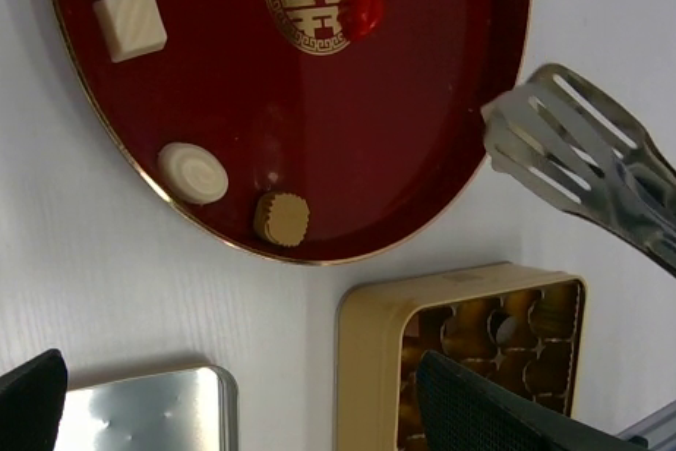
Query: Give the along-axis distance from the fingertip plane to the cream square.
1. 0.18 m
2. 0.38 m
Result: 1
Query: How much more must the gripper move forward for its fingers to be level with the red plate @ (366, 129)?
1. 0.22 m
2. 0.32 m
Result: 1
Query: Is the red plate leftward or rightward of the gripper?
1. left
2. right
Result: 2
Query: What lateral correction lines the TCP up with the cream square?
1. right 0.05 m
2. left 0.05 m
Result: 2
